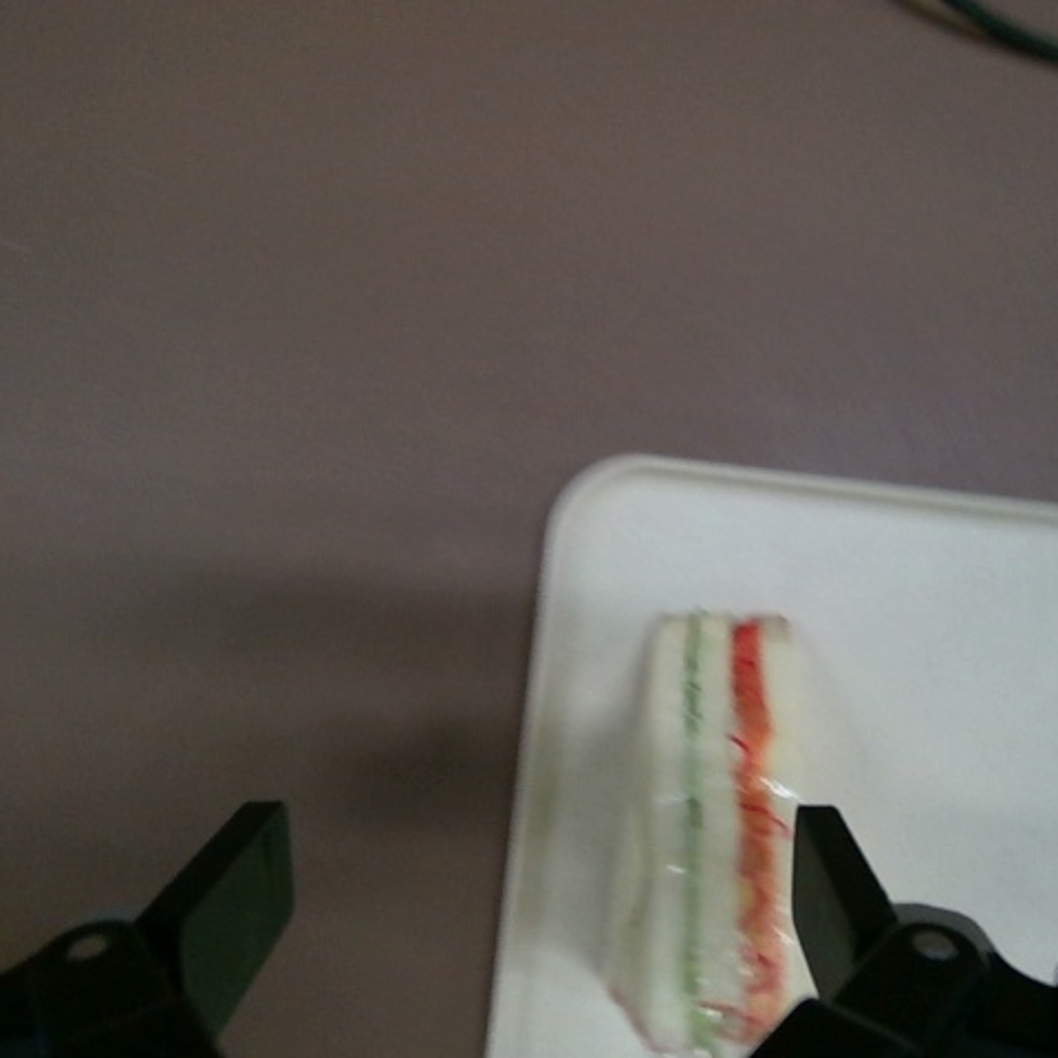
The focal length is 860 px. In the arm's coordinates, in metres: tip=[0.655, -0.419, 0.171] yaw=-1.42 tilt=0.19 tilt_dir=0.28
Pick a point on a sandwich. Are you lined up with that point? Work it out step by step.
Sandwich: at (715, 871)
Spot straight below the gripper: (588, 689)
Gap right in the picture ≈ 0.044 m
Gap up in the picture ≈ -0.057 m
Picture right, in the arm's axes = (cos(yaw), sin(yaw)) = (cos(-1.42), sin(-1.42)) = (0.150, -0.989)
Picture up, in the arm's axes = (-sin(yaw), cos(yaw)) = (0.989, 0.150)
Move = gap right × picture right + gap up × picture up = 0.044 × (0.150, -0.989) + (-0.057) × (0.989, 0.150) = (-0.050, -0.052) m
New position = tip + move = (0.655, -0.419) + (-0.050, -0.052) = (0.605, -0.471) m
Length of the move = √((-0.050)² + (-0.052)²) = 0.072 m
Lined up (within 0.02 m)? 0.072 ≥ 0.02, so no
